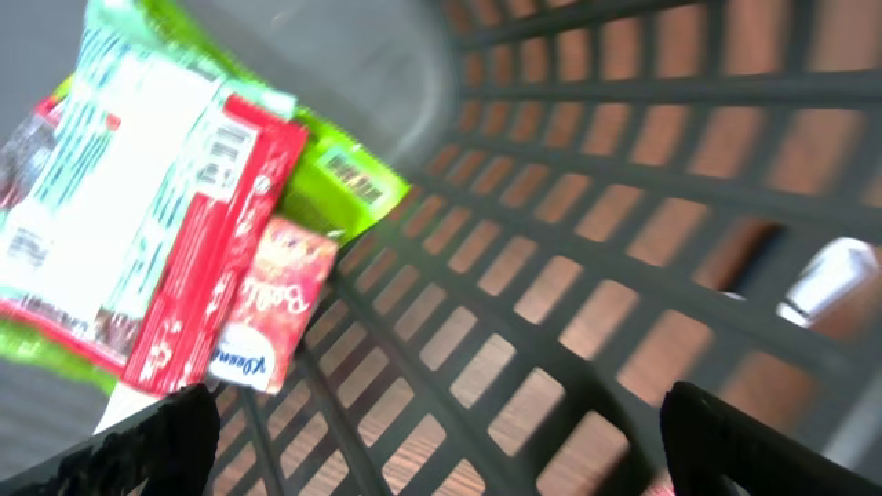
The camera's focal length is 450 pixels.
State the lateral offset of the packet located at 292,263 with respect to the gripper tips. Use cm. Roughly 6 cm to the left.
